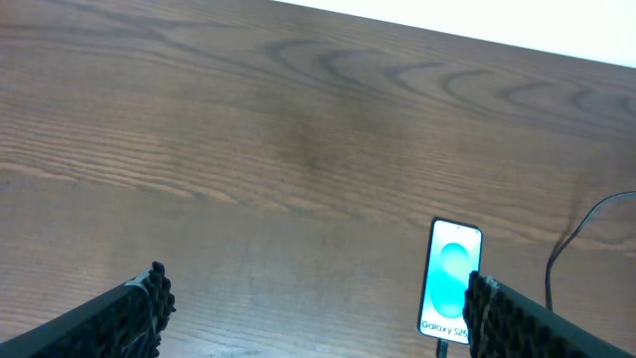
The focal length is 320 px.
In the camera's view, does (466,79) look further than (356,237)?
Yes

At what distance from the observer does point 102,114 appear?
1.518 feet

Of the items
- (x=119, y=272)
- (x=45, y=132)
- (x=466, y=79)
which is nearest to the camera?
(x=119, y=272)

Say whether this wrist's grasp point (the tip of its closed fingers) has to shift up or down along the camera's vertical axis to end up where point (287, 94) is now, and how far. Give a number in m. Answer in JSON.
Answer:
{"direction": "up", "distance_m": 0.165}

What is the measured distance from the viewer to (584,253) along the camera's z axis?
1.594 ft

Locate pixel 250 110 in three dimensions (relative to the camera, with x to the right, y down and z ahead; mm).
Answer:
(-105, -103, 489)

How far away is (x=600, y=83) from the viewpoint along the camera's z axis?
57.9 cm

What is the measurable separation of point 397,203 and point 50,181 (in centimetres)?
48.0

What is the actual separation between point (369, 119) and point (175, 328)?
0.395 metres

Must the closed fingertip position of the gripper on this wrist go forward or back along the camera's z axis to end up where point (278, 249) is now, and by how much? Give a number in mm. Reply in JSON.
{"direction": "forward", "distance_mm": 344}

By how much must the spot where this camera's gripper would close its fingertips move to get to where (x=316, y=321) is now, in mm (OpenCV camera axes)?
(-4, 152, 325)

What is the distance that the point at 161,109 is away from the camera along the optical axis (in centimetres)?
47.4

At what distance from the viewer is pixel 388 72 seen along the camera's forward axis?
21.05 inches

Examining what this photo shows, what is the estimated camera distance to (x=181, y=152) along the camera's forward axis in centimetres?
46.0

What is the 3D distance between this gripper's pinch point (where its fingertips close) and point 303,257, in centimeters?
35.3

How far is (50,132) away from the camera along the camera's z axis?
0.447 meters

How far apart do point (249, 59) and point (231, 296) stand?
0.356m

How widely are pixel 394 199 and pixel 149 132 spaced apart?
367mm

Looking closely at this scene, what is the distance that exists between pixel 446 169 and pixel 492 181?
0.076 meters

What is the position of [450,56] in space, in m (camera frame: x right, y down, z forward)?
(0.226, -0.213, 0.558)

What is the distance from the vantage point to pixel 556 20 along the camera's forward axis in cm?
51.9

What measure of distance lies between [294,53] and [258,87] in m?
0.085

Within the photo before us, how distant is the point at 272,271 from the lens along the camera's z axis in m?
0.431

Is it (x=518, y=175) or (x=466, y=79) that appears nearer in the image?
(x=518, y=175)

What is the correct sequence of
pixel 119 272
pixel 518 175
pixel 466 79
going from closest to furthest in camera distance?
pixel 119 272 → pixel 518 175 → pixel 466 79

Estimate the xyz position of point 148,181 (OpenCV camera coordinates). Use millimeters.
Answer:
(-238, 3, 445)

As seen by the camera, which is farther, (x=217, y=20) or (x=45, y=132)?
(x=217, y=20)
